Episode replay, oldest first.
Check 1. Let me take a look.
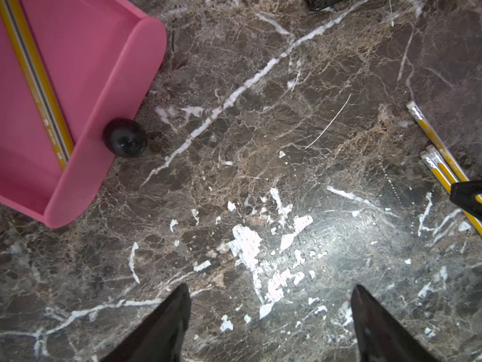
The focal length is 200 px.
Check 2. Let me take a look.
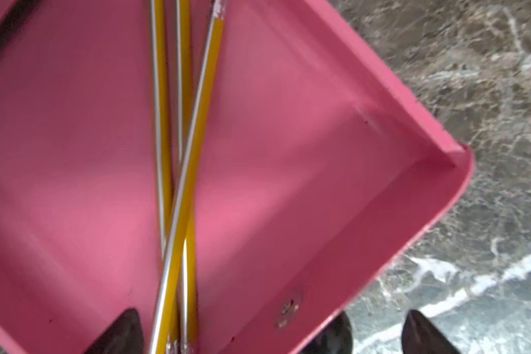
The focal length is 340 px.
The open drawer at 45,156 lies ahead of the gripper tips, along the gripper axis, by 0.076 m.
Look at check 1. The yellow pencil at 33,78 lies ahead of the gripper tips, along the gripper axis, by 0.121 m.
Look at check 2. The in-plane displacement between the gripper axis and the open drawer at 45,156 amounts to 0.104 m to the left and 0.008 m up.
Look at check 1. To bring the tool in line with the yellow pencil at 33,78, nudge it left.
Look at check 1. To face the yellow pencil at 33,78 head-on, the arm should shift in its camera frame up.
